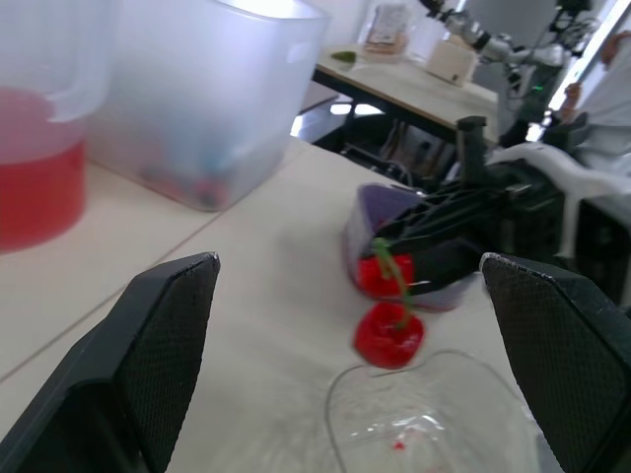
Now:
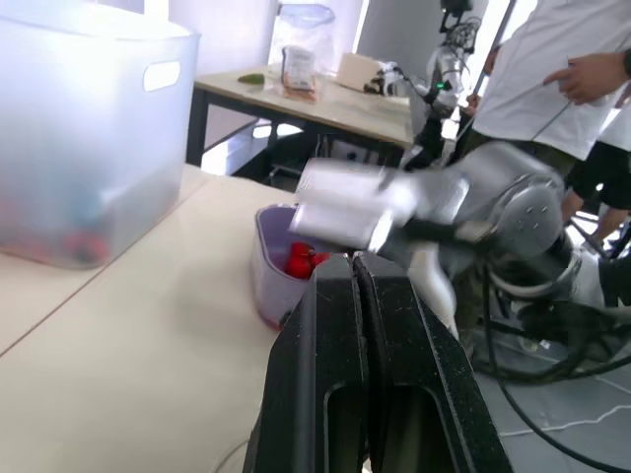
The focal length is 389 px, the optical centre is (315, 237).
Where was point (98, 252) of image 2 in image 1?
[218, 199]
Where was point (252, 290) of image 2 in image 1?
[342, 255]
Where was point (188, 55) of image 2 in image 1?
[319, 34]
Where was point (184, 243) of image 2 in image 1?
[285, 204]
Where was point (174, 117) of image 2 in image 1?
[296, 90]
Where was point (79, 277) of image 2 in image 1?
[201, 217]
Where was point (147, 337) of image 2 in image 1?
[256, 278]
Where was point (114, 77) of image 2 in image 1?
[267, 50]
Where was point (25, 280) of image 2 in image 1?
[161, 212]
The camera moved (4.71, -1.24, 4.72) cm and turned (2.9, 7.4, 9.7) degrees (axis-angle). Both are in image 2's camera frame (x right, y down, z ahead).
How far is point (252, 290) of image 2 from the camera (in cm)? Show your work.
Same point in image 1: (342, 255)
Lens distortion: small
Without the rotation = (342, 255) rotated by (-2.9, -7.4, -9.7) degrees = (296, 274)
Parallax in x = 296 - 252 = 44 px
Pixels from centre = 296 - 315 = -19 px
Depth = (focal length * move right - pixels from centre * move ahead) / parallax = (389 * 4.71 - (-19) * 4.72) / 44 = (1832.19 - (-89.68)) / 44 = 1921.87 / 44 = 43.7 cm
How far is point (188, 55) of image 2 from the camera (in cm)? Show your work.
Same point in image 1: (319, 34)
Lens distortion: small
Without the rotation = (319, 34) rotated by (-2.9, -7.4, -9.7) degrees = (237, 62)
Parallax in x = 237 - 188 = 49 px
Pixels from centre = 237 - 315 = -78 px
Depth = (focal length * move right - pixels from centre * move ahead) / parallax = (389 * 4.71 - (-78) * 4.72) / 49 = (1832.19 - (-368.16)) / 49 = 2200.35 / 49 = 44.9 cm
